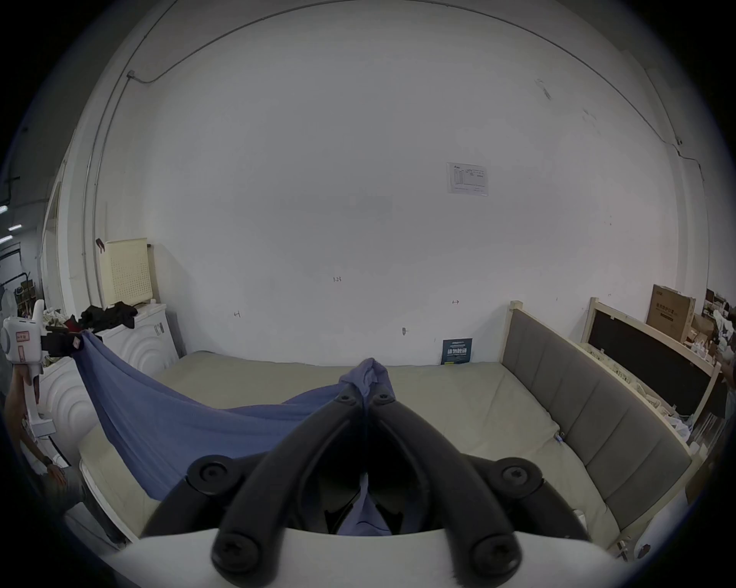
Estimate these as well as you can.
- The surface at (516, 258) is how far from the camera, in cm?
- 100.9 centimetres
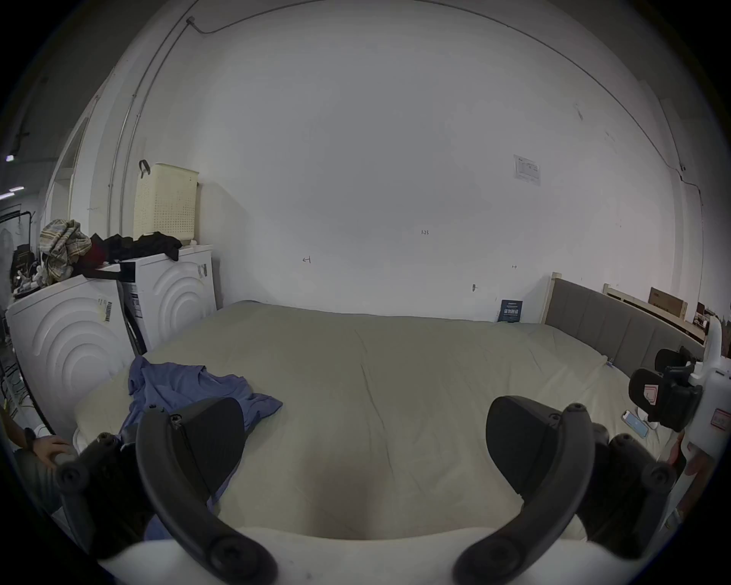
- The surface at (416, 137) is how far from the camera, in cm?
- 98.9 centimetres
